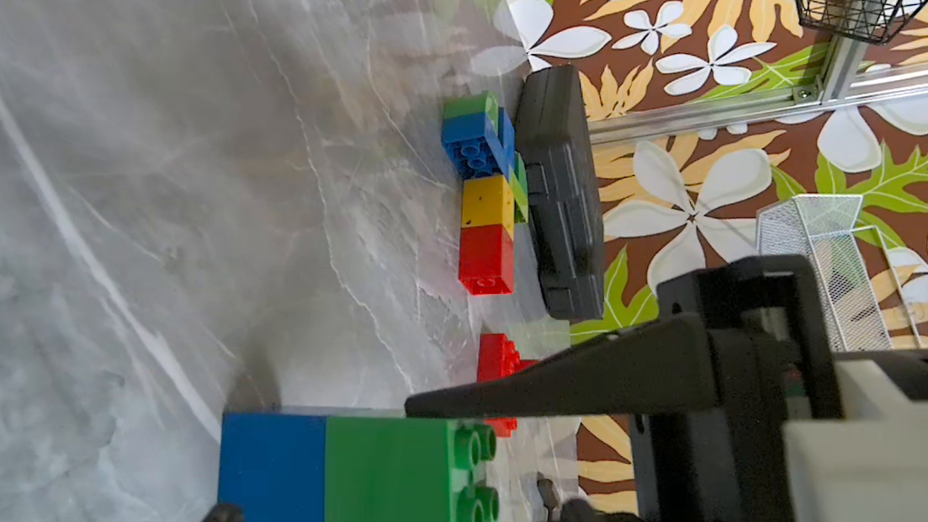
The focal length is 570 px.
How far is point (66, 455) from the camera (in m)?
0.133
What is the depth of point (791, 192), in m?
0.821
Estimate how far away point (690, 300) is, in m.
0.169
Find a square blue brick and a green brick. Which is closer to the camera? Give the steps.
Square blue brick: at (271, 454), depth ≈ 16.9 cm
Green brick: at (411, 499), depth ≈ 14.7 cm
Comparison: 14.7 < 16.9
Closer to the camera: green brick
